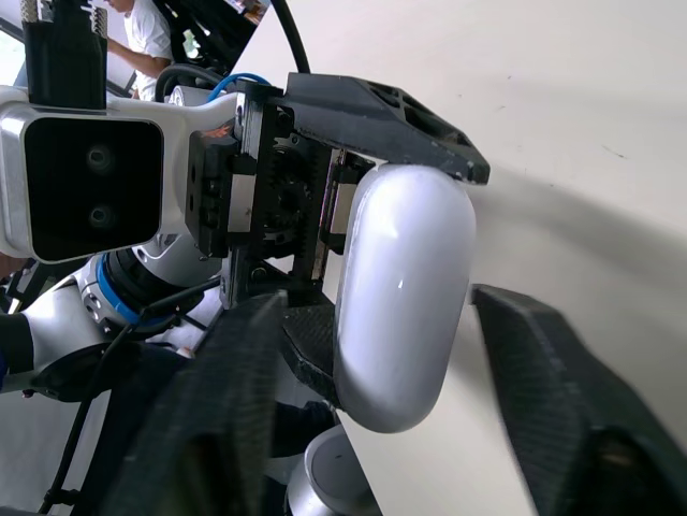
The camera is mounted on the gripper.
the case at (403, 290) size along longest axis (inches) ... 2.0
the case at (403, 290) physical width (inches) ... 1.0
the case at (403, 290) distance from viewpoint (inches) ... 2.9
